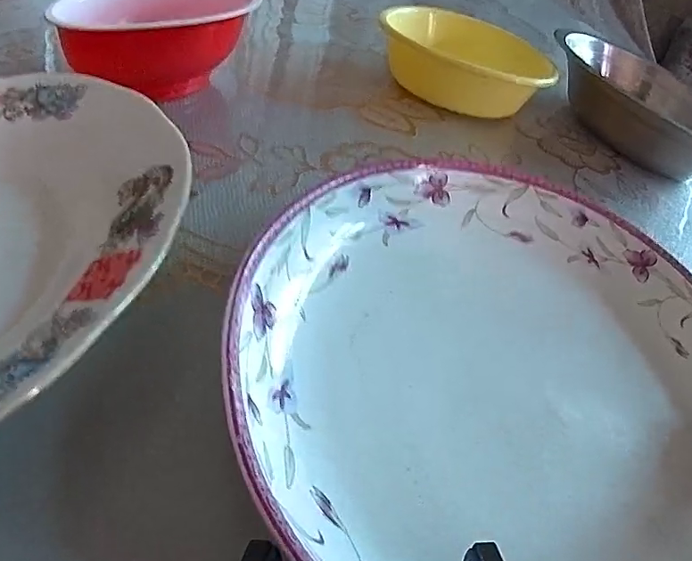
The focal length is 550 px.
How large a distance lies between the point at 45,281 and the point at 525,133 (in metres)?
0.283

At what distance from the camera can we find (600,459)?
6.23 inches

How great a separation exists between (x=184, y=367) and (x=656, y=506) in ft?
0.520

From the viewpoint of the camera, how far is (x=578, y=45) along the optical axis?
1.218ft

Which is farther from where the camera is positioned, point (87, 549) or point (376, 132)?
point (376, 132)

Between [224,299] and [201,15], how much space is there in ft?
0.686

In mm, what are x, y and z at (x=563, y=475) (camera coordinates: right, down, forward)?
(67, 58, 151)

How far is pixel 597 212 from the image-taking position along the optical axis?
21.3 cm

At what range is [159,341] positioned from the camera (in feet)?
0.535

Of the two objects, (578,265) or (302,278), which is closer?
(302,278)

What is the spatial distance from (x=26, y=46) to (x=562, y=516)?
0.419 metres

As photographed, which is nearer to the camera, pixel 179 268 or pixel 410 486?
pixel 410 486

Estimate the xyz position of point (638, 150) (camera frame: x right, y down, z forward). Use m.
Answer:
(0.193, -0.098, 0.327)

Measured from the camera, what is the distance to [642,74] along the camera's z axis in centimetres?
38.7

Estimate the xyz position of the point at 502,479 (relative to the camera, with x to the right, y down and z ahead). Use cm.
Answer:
(4.6, 5.6, 14.6)

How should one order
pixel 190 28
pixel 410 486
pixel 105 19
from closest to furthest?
1. pixel 410 486
2. pixel 190 28
3. pixel 105 19

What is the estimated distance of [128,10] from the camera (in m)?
0.285

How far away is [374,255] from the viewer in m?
0.195

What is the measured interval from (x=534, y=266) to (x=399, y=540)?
126 mm

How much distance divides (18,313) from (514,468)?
0.528 feet

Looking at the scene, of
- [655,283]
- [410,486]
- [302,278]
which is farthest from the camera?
[655,283]

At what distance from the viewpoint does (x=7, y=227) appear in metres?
0.181

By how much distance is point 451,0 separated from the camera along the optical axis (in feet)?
1.835
